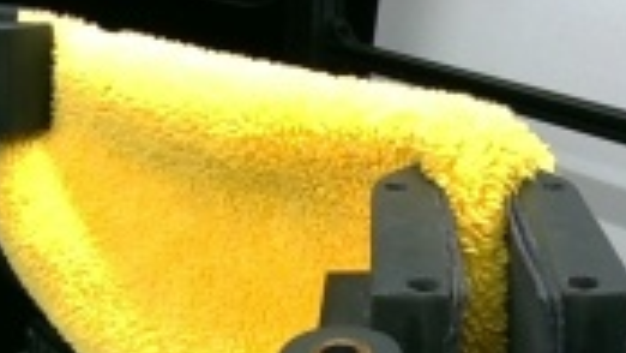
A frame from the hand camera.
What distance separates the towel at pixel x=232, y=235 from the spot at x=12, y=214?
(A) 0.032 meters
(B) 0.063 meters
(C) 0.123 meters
(B) 0.063 meters
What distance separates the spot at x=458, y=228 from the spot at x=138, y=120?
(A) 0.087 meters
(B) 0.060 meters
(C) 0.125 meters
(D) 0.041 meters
(A) 0.087 meters
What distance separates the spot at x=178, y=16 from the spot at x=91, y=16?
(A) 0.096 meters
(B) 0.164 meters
(B) 0.164 meters
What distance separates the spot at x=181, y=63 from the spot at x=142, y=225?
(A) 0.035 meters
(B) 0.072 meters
(A) 0.035 meters
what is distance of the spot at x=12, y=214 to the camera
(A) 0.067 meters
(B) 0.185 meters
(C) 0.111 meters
(B) 0.185 meters
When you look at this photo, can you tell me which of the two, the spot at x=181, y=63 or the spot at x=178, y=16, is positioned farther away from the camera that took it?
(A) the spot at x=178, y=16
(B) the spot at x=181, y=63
(A) the spot at x=178, y=16
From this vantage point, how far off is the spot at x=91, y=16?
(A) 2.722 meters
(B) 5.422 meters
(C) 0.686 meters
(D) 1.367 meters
(D) 1.367 meters
